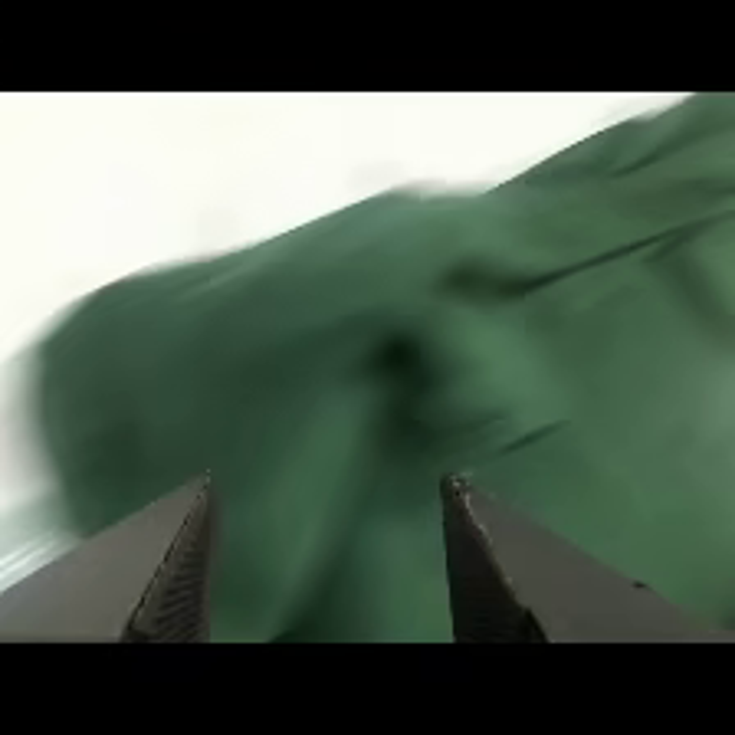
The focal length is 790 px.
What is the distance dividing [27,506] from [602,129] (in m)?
0.330

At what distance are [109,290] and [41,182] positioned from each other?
4.2cm

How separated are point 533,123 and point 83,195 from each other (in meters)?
0.226

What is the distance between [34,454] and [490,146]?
24.4 centimetres

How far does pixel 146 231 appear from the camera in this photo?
282 millimetres

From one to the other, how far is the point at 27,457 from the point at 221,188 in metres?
0.120

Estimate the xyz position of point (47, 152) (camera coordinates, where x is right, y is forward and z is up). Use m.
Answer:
(-0.097, 0.259, 0.075)

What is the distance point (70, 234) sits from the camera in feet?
0.876

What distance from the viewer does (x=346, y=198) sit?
0.329 meters

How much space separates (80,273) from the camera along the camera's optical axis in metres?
0.270

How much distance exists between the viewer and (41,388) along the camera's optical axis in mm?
267

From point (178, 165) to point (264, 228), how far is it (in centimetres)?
4.1

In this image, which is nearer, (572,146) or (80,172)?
(80,172)

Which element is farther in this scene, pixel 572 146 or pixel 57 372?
pixel 572 146

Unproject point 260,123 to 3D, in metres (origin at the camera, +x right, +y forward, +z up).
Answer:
(-0.031, 0.303, 0.099)

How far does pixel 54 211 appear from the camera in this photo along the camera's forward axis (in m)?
0.263

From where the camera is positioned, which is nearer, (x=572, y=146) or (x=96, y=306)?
(x=96, y=306)

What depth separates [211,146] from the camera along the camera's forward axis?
292 millimetres

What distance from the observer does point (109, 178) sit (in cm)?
27.2

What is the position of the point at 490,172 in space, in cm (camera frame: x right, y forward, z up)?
(7.0, 37.3, 9.9)

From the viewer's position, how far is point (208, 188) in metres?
0.293
